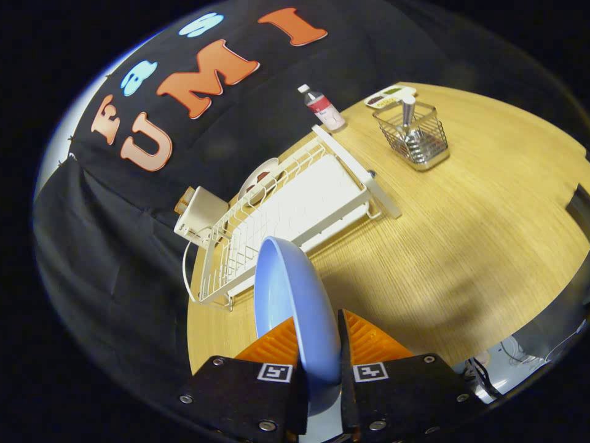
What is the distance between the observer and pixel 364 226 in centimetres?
28.4

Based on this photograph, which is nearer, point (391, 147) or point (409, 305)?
point (409, 305)

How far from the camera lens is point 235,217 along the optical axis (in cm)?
65.3

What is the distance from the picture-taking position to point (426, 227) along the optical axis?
211mm

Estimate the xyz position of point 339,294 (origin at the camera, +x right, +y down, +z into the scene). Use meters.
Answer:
(0.058, 0.113, 0.251)

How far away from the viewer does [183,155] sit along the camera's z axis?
719mm

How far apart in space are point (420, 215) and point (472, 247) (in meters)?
0.087

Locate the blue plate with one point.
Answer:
(292,301)

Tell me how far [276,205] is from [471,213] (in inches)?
16.01

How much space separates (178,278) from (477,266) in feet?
3.563

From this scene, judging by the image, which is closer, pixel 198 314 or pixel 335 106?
pixel 198 314

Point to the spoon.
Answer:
(408,111)

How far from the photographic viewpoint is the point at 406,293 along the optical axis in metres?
0.188

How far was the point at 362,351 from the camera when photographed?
0.255 feet

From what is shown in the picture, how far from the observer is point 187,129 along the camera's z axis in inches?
24.98

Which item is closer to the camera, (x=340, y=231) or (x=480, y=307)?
(x=480, y=307)

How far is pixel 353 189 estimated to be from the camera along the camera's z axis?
1.104 feet

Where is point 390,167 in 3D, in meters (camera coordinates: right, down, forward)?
(0.161, -0.109, 0.307)

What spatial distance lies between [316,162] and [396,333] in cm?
44.0
